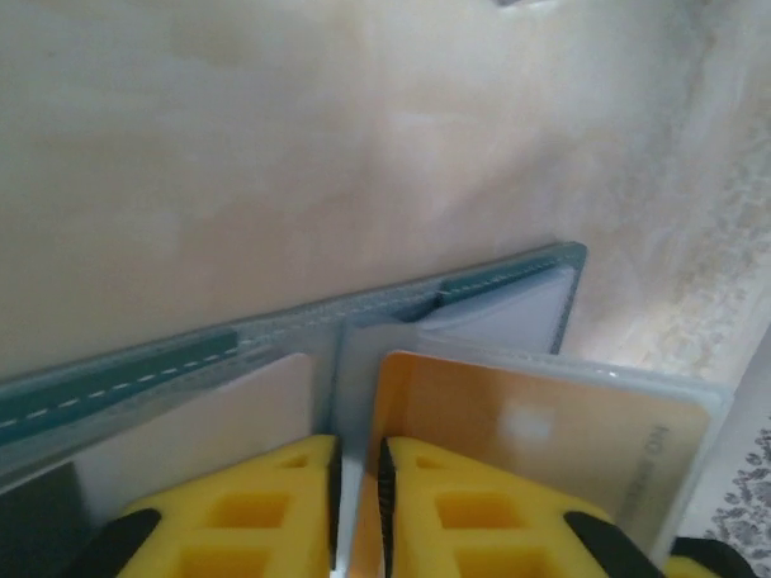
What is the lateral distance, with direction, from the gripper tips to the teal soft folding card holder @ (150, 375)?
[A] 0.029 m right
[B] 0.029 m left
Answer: [B]
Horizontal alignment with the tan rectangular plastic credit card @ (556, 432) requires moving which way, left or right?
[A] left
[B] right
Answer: [B]
